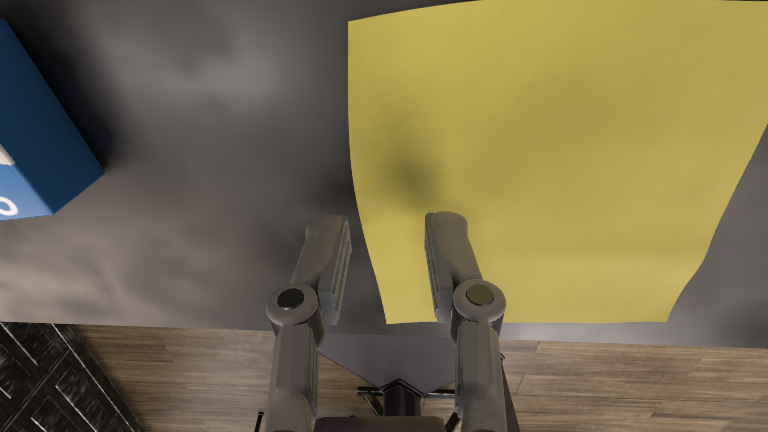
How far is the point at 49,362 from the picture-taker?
1489mm

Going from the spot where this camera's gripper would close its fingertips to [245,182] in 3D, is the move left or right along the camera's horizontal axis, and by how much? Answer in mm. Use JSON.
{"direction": "left", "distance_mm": 50}

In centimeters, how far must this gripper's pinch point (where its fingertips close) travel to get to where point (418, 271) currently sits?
4.1

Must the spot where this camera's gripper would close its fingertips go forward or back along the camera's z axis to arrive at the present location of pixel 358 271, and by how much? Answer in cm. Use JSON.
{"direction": "forward", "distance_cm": 3.8}

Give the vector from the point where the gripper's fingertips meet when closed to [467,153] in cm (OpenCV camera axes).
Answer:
(2.7, -3.2, 0.4)

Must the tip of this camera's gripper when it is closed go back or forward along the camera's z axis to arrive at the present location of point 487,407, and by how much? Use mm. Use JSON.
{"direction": "back", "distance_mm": 46}

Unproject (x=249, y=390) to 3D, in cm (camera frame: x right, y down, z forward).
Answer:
(-68.8, 89.2, 190.9)

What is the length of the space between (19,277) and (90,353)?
2.02 m

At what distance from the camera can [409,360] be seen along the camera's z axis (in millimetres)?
1271

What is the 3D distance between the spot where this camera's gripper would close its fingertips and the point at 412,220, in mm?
25

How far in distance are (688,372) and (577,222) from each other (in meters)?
2.24

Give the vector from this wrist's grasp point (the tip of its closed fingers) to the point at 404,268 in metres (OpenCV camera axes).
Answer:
(0.008, 0.010, 0.036)

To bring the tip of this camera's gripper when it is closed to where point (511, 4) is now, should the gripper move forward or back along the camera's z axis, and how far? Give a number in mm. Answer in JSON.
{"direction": "back", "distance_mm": 21}

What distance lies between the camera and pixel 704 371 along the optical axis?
5.741ft

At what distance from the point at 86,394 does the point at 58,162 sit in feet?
7.07

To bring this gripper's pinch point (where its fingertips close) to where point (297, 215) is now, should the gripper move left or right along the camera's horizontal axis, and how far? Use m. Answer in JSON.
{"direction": "left", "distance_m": 0.034}

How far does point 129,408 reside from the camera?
6.514 ft

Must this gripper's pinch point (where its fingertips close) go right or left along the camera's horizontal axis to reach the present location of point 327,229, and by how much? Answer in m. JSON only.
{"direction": "left", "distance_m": 0.019}

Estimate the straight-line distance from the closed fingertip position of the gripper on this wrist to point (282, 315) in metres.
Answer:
0.04

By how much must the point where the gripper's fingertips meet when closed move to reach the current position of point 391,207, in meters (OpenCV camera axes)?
(0.002, -0.015, 0.018)
